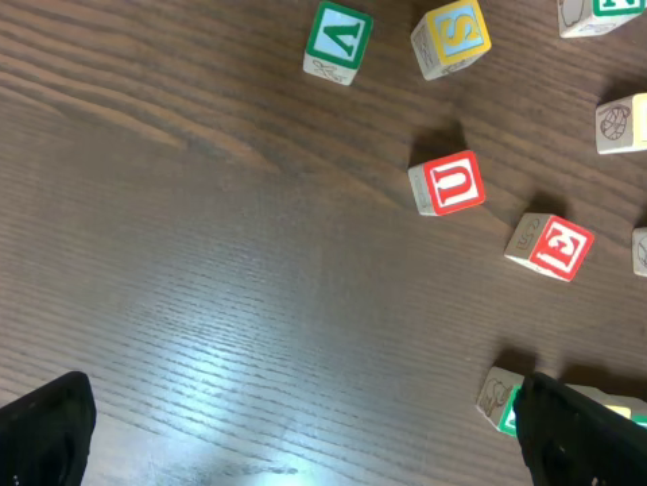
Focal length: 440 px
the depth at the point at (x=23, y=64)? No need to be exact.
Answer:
25 cm
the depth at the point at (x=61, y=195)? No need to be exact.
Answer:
26 cm
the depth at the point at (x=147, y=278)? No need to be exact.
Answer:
26 cm
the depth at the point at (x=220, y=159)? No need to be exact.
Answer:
26 cm
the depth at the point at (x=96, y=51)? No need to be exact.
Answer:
25 cm
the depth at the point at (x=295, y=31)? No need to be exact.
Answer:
26 cm
